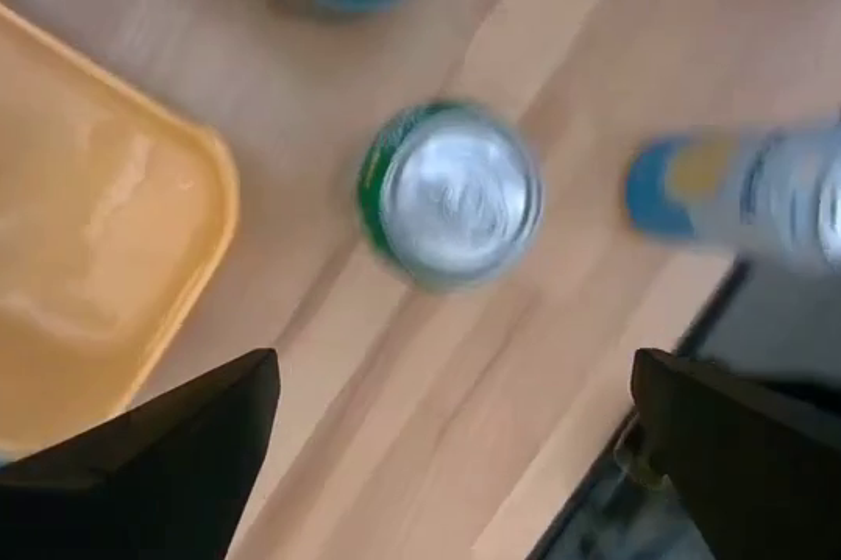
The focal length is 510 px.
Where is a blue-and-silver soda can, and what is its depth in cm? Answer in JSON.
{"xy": [791, 195], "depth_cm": 20.6}
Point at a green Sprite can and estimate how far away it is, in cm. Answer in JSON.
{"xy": [451, 186], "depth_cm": 16.0}
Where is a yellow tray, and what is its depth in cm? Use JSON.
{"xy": [66, 267], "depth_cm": 24.6}
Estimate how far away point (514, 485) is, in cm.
33.7
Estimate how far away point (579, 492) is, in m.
0.351
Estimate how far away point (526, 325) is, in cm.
31.5
